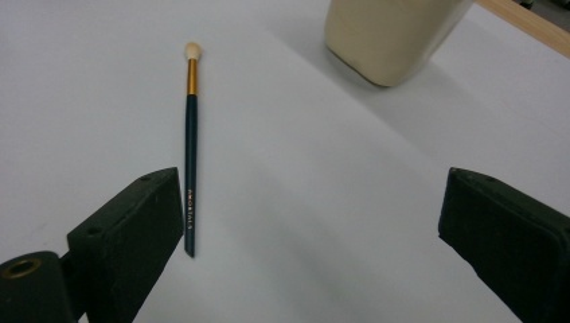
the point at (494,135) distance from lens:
9.0 inches.
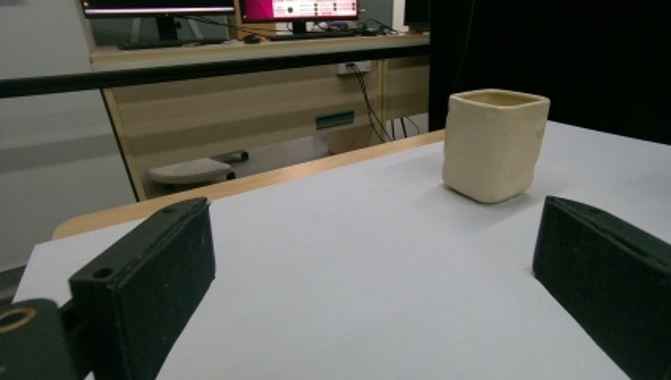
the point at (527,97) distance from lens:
14.4 inches.
